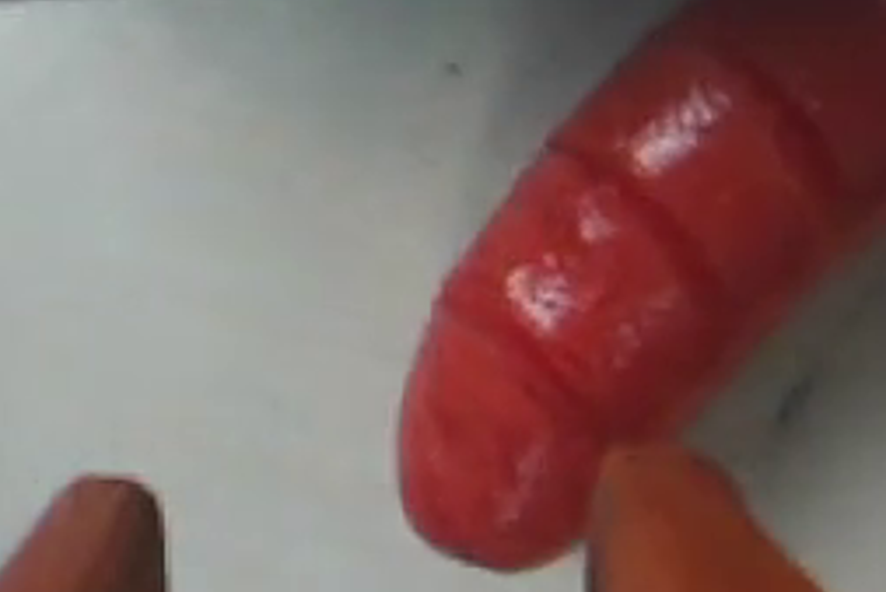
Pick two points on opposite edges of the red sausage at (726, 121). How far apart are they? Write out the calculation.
Real size ≈ 2.5 cm
Endpoints: (653, 35), (844, 258)
Apparent size = √((844 − 653)² + (258 − 35)²) = 294 px
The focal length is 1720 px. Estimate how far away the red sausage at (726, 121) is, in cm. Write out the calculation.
Distance = focal length × real size ÷ apparent size = 1720 × 2.5 ÷ 294 = 14.6 cm
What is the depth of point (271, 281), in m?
0.198
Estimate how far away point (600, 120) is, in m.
0.154
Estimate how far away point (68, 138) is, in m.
0.209
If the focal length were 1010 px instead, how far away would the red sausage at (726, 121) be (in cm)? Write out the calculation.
Distance = focal length × real size ÷ apparent size = 1010 × 2.5 ÷ 294 = 8.6 cm
